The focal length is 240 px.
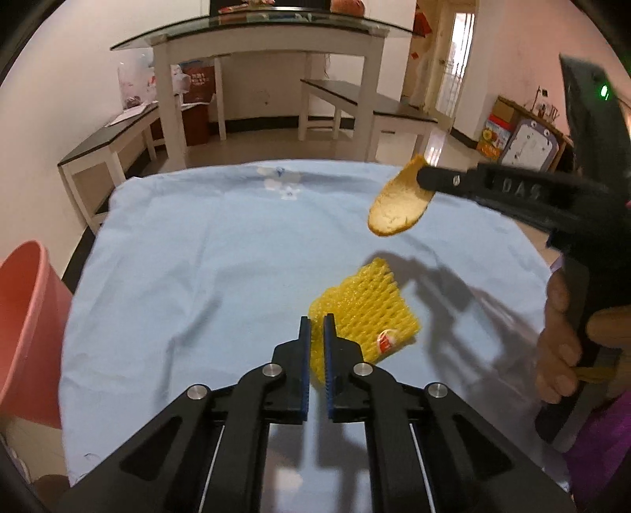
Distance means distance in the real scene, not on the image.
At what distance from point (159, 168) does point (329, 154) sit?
3.647 ft

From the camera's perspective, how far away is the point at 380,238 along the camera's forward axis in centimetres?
21.4

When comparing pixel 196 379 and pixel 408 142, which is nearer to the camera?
pixel 196 379

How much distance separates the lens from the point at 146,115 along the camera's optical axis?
736 millimetres

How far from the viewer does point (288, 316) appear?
160 mm

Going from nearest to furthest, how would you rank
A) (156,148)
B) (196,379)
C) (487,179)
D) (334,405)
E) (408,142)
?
(334,405), (487,179), (196,379), (156,148), (408,142)

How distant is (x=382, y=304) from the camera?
153mm

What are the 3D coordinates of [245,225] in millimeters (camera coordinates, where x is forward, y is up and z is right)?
(213, 31, -64)

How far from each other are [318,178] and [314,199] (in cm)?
3.1

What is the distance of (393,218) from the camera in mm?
155

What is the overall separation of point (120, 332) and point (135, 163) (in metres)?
1.592

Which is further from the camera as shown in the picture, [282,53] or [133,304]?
[282,53]

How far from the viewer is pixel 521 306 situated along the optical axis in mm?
169

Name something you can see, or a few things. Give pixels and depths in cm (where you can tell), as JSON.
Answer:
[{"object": "glass-topped white table", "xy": [256, 35]}, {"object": "yellow foam fruit net", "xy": [366, 304]}, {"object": "light blue cloth", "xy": [189, 252], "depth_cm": 18.7}, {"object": "pink bin", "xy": [23, 315]}]

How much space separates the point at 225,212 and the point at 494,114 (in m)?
2.863

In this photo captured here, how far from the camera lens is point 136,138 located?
1.123m

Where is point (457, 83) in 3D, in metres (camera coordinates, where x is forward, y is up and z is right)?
(2.059, 2.218, 1.774)

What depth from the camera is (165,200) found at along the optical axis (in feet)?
0.739
